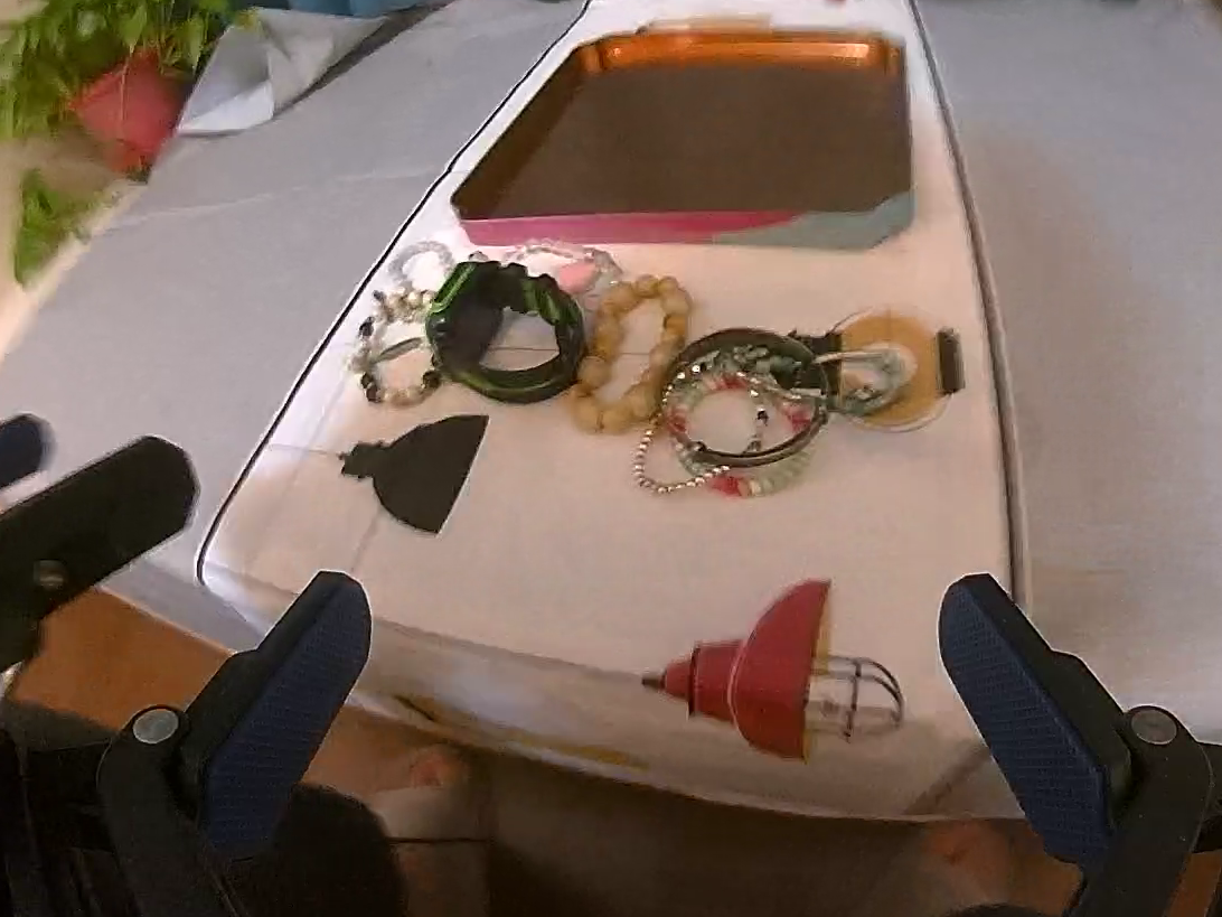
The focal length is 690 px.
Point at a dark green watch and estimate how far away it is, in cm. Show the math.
Position in the image: (471, 302)
Edges: (432, 302), (580, 362)
Apparent size = √((580 - 432)² + (362 - 302)²) = 160 px
Actual size ≈ 6.9 cm
Distance = focal length × actual size / apparent size = 690 × 6.9 / 160 = 29.8 cm
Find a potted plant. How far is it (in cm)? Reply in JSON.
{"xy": [111, 49], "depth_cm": 54.2}
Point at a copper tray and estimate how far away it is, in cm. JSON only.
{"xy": [745, 136], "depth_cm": 40.1}
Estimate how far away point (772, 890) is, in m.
0.528
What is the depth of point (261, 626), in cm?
26.5
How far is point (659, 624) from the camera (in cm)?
20.9
